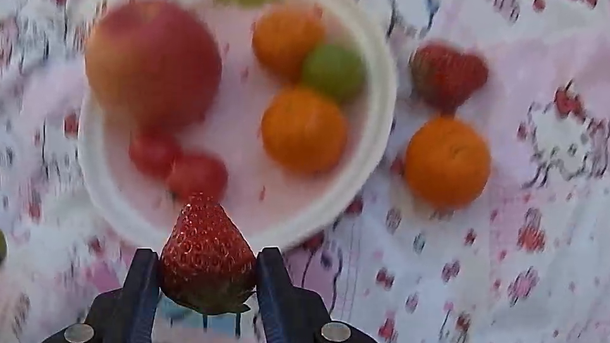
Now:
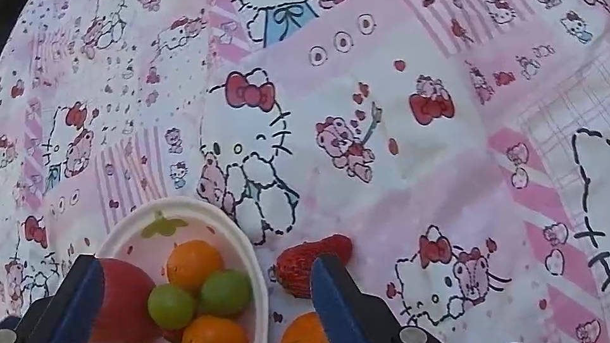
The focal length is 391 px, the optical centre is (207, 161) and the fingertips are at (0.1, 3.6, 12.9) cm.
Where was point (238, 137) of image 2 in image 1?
out of view
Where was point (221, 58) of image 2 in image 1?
out of view
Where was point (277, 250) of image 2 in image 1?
[402, 51]
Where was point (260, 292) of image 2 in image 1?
[388, 80]
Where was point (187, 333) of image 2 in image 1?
[280, 101]
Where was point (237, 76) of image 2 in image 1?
out of view
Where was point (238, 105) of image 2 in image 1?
out of view
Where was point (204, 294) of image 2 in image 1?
[309, 64]
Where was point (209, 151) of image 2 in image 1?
out of view
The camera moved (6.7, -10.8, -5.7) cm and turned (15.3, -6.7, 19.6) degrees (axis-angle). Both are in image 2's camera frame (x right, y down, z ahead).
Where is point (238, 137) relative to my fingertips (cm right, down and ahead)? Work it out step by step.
Same point in image 1: out of view, so can't triangulate
Depth by eye ≈ 28.8 cm
Right of the camera = (x - centre x) × depth / focal length = (238 - 207) × 28.8 / 391 = 2.3 cm
Down from the camera = (y - centre y) × depth / focal length = (137 - 161) × 28.8 / 391 = -1.8 cm
From the fingertips = (right, down, depth) - fingertips = (2.3, -1.8, 28.8) - (0.1, 3.6, 12.9) = (2.2, -5.4, 15.9) cm
Would closing now pinch that exact spot? no
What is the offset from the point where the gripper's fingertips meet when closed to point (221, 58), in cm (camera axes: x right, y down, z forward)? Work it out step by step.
Same point in image 1: out of view, so can't triangulate
Depth by eye ≈ 31.9 cm
Right of the camera ≈ 1.2 cm
Down from the camera ≈ -8.6 cm
From the fingertips = (right, down, depth) - fingertips = (1.2, -8.6, 31.9) - (0.1, 3.6, 12.9) = (1.1, -12.2, 19.0) cm
Would closing now pinch that exact spot? no
